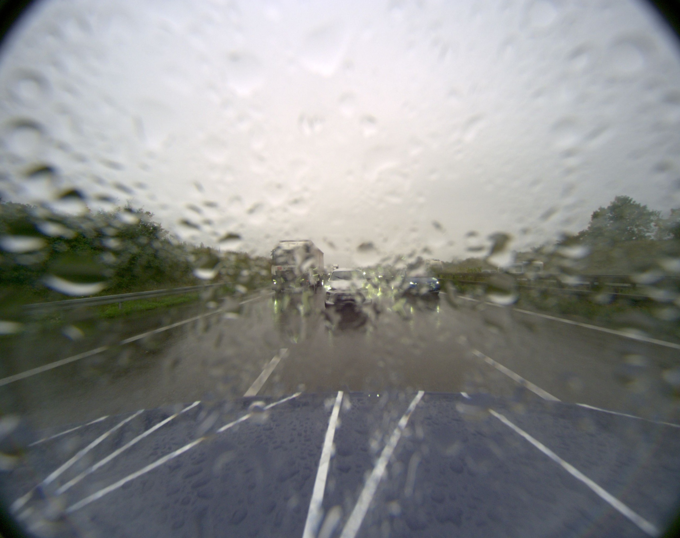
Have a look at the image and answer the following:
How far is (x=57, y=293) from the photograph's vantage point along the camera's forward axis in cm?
1042

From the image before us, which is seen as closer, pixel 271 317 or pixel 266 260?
pixel 271 317

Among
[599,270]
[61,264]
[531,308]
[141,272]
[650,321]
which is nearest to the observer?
[650,321]

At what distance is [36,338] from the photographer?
6.76 meters

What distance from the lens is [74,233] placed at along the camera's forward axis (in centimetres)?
1168

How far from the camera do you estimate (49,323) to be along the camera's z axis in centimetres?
727

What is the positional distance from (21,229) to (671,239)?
57697 mm

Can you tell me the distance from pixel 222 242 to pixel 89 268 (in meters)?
58.1

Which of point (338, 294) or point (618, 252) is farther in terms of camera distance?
point (618, 252)

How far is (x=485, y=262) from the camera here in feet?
196

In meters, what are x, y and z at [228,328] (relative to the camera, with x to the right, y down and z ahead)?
(-3.37, 1.70, 7.14)

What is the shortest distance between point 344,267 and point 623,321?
1486 inches

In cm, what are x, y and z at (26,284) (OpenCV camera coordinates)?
(-1284, 52, 975)

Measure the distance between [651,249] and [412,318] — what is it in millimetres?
40890

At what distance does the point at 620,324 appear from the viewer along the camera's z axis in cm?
586

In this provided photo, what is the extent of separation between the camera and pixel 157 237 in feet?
53.6

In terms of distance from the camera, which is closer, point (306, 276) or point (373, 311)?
point (373, 311)

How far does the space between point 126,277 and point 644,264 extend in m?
48.2

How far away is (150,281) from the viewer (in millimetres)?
15872

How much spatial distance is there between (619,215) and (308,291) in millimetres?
62216

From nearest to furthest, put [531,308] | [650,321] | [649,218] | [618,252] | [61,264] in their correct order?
[650,321], [531,308], [61,264], [618,252], [649,218]

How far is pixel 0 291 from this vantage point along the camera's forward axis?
29.7 feet

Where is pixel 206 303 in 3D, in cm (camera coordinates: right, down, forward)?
(-859, 204, 1521)
